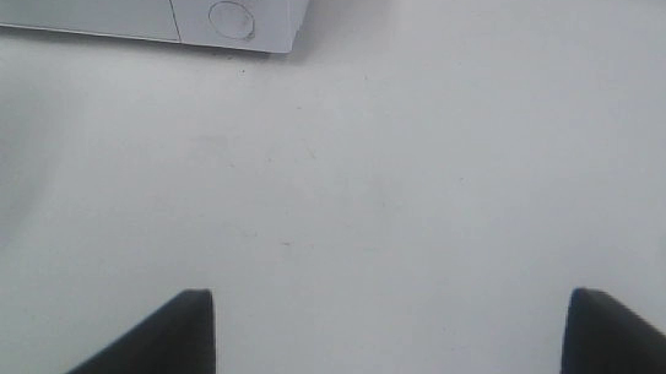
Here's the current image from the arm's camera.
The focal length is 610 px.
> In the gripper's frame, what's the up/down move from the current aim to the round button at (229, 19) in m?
0.013 up
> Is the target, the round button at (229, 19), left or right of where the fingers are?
left
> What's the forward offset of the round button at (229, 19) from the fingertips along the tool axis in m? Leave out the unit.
0.406
